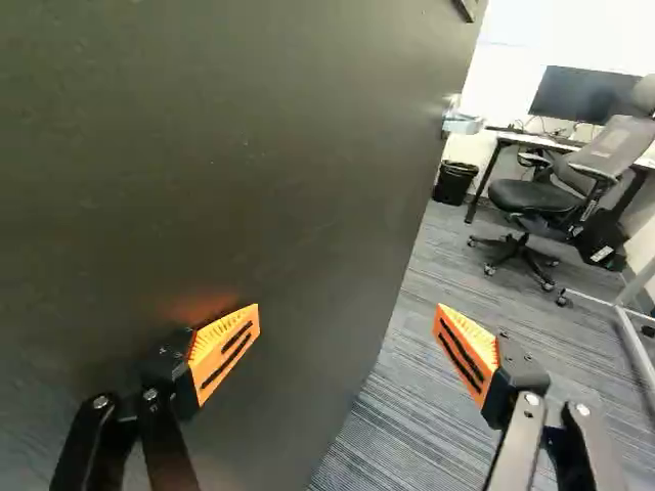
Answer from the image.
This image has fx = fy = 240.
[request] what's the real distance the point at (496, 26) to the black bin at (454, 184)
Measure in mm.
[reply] Approximately 1303 mm.
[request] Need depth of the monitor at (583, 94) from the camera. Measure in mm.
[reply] Approximately 1764 mm.
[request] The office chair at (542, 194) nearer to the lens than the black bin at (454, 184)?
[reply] Yes.
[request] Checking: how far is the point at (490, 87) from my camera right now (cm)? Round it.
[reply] Approximately 218 cm.
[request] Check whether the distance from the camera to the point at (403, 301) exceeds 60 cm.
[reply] Yes.
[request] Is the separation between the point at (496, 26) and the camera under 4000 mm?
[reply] Yes.
